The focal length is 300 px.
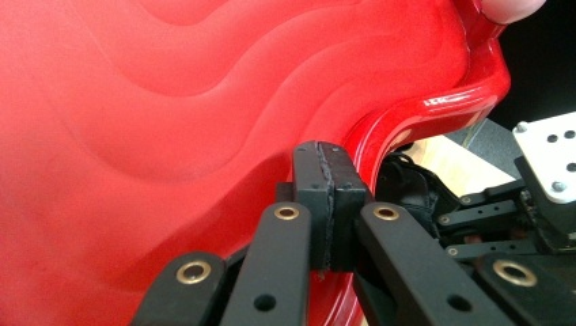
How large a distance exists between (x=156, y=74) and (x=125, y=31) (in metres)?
0.016

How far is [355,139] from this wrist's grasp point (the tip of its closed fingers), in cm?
2.1

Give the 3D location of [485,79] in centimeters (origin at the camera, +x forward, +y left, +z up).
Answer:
(15.4, -10.4, 4.4)

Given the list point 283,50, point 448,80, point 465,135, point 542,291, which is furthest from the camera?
point 465,135

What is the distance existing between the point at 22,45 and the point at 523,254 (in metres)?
0.255

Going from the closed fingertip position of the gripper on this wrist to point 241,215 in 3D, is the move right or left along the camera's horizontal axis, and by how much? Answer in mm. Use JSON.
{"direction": "left", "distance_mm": 28}

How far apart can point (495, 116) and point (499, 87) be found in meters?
1.527

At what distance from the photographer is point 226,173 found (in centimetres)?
11.3

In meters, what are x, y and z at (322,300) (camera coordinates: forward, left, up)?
(0.086, -0.010, -0.040)

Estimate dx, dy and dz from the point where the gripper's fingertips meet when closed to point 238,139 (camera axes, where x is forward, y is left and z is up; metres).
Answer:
(0.005, 0.030, 0.011)

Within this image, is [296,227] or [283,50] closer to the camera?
[296,227]

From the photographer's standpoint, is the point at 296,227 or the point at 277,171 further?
the point at 277,171

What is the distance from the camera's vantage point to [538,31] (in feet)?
3.483

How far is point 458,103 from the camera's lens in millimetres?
142

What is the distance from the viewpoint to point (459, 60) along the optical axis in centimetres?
18.2

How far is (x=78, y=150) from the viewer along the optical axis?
0.293 feet

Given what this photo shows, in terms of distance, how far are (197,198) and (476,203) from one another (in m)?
0.207

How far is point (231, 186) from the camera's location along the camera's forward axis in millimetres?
112

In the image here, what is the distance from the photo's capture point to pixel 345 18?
14.8cm

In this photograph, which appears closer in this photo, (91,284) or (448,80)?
(91,284)

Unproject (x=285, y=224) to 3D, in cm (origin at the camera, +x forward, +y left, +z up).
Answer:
(6.8, 0.1, -1.4)

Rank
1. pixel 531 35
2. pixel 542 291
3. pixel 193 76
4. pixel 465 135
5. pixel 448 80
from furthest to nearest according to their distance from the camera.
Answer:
pixel 465 135 → pixel 531 35 → pixel 448 80 → pixel 193 76 → pixel 542 291

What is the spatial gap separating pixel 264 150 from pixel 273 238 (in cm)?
5.9

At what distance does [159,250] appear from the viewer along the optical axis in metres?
0.100

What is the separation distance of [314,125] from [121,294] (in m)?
0.096

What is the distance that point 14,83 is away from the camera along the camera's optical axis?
0.267 ft

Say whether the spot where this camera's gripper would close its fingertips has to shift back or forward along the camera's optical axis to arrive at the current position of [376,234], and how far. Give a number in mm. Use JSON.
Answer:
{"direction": "back", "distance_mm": 47}
